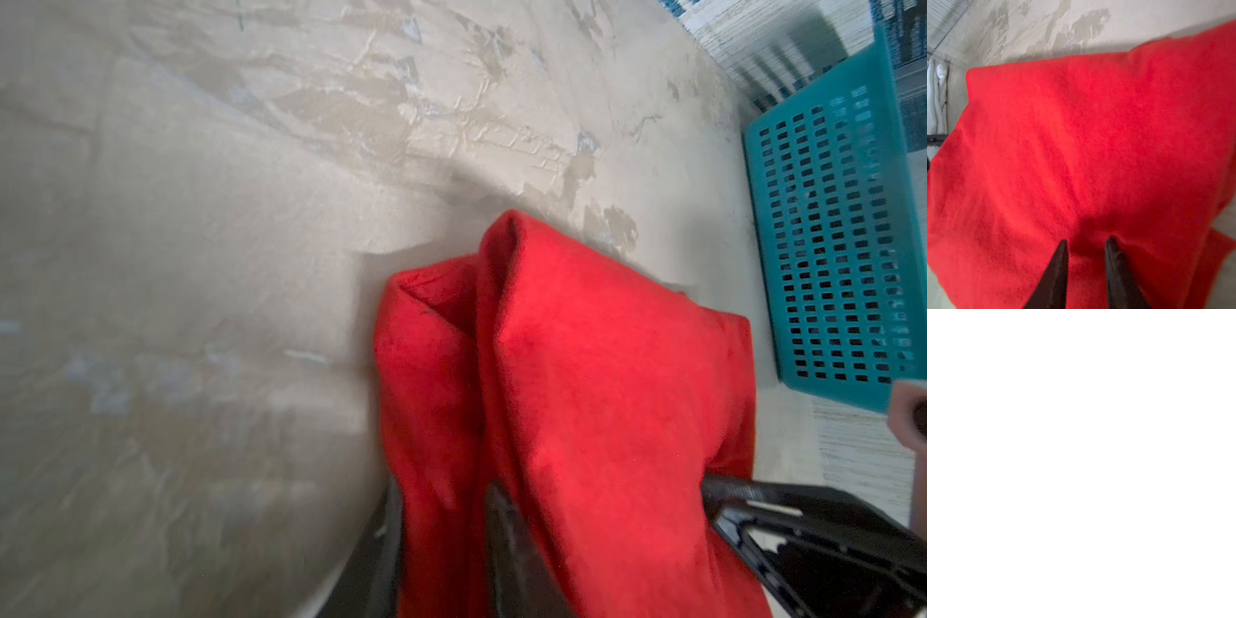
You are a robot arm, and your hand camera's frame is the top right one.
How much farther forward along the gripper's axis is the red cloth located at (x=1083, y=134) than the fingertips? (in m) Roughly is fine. 0.04
